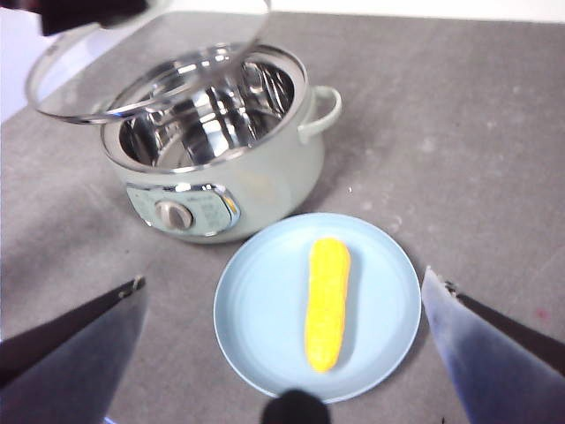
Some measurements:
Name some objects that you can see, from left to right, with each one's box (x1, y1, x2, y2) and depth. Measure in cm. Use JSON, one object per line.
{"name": "light blue plate", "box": [214, 213, 420, 403], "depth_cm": 41.3}
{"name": "yellow toy corn", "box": [305, 238, 350, 373], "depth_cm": 39.0}

